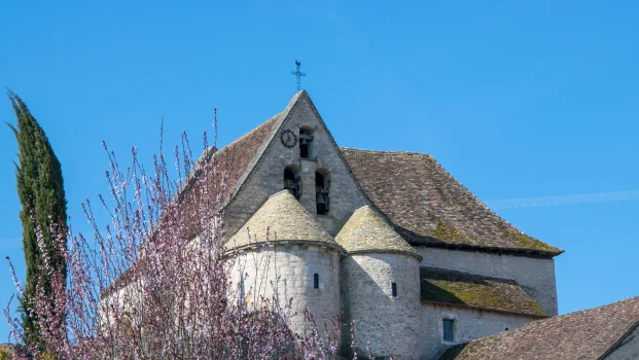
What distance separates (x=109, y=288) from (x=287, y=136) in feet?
52.6

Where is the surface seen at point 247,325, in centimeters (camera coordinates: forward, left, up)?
(2319, 149, -301)

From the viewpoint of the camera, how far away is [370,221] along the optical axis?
35.6 meters

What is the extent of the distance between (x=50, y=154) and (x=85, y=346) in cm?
2024

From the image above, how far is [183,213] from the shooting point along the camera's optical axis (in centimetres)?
2322

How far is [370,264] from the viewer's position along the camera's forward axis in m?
34.3

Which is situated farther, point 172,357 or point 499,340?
point 499,340

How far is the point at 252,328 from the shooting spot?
22.6 metres

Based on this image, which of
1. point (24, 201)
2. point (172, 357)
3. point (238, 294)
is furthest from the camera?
point (24, 201)

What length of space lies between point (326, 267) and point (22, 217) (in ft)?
39.5

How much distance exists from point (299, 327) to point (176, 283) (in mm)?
11358

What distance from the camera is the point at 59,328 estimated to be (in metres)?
22.2

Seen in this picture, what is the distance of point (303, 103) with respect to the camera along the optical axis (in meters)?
37.3

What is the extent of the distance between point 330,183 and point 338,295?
4.78 m

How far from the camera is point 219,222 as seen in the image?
918 inches

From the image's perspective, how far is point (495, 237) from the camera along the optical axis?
132ft

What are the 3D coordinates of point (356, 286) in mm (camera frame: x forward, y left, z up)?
(34153, -1128, -3244)

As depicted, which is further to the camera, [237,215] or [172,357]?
[237,215]

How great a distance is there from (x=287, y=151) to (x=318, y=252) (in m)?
4.71

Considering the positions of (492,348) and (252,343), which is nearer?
(252,343)

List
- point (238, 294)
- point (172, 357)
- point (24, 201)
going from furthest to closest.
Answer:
point (24, 201)
point (238, 294)
point (172, 357)

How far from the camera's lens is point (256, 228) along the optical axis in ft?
110

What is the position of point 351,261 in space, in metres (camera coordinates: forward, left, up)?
(34.50, -0.98, -2.52)
